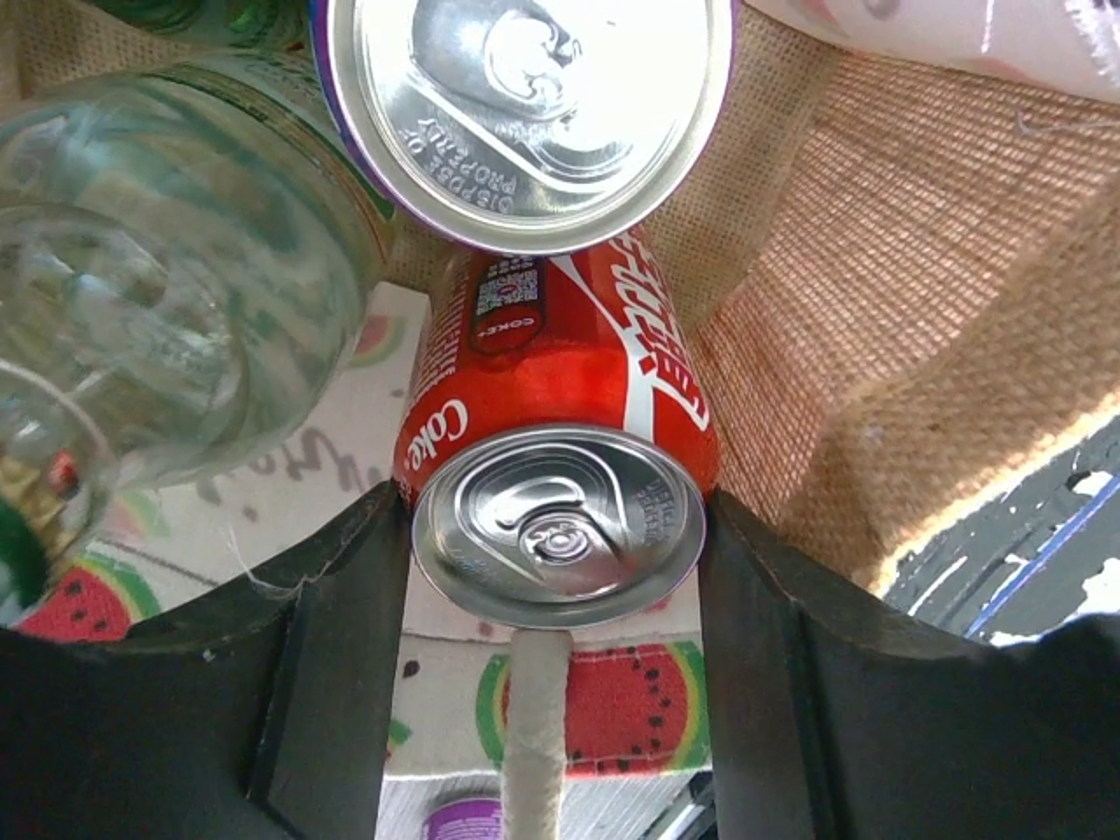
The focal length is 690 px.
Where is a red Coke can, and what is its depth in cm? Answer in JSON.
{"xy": [560, 394], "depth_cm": 11.2}
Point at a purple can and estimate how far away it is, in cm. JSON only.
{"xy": [525, 105], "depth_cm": 9.4}
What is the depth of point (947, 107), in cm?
13.5
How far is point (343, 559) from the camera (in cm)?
10.0
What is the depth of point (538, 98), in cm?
9.3
